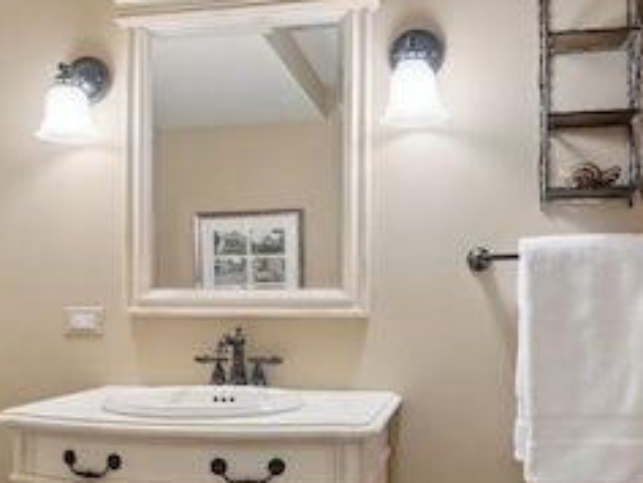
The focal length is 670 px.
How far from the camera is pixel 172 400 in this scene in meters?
1.64

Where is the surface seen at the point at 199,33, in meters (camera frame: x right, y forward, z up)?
(-0.33, 1.88, 0.55)

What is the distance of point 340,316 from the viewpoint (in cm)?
172

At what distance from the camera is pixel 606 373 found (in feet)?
4.93

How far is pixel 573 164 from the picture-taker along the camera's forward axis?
1.66 meters

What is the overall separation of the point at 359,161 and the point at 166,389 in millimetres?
781

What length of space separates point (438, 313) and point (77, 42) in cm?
127

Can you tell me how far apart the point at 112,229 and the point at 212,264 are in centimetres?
31

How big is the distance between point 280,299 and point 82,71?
86 cm

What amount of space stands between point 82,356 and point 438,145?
1140 millimetres

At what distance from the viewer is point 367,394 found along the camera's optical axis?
166 centimetres

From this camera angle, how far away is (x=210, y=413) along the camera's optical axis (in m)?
1.39

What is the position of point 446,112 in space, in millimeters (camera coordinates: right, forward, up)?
(314, 1723, 311)

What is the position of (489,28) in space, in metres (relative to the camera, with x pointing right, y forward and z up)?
(0.42, 1.74, 0.52)

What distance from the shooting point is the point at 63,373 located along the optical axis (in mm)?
1881

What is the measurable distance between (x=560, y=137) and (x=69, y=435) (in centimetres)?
133

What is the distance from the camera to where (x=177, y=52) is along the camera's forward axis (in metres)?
1.90

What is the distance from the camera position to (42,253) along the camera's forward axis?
1926 millimetres
